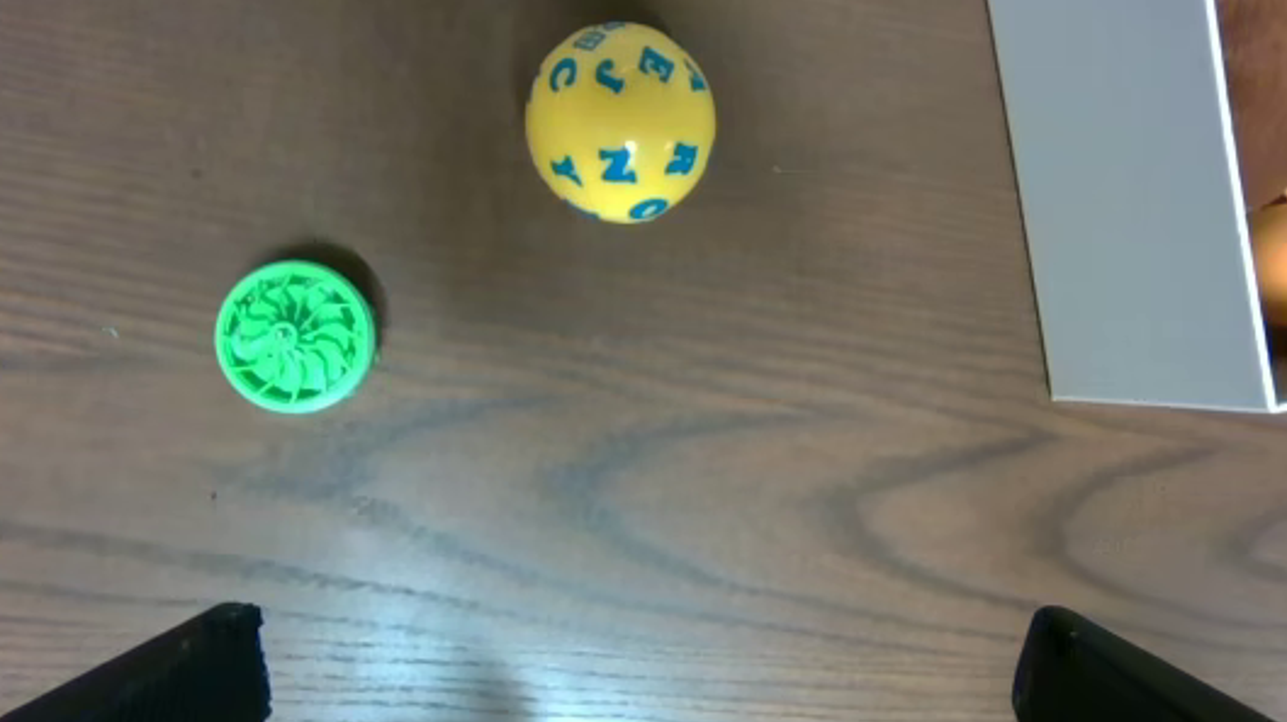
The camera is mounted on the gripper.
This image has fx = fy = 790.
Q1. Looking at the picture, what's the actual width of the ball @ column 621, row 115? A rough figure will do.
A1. roughly 62 millimetres

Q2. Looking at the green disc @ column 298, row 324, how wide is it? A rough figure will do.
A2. roughly 52 millimetres

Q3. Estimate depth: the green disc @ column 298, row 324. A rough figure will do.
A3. roughly 266 millimetres

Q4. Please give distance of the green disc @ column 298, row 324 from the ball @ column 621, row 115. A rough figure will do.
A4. roughly 128 millimetres

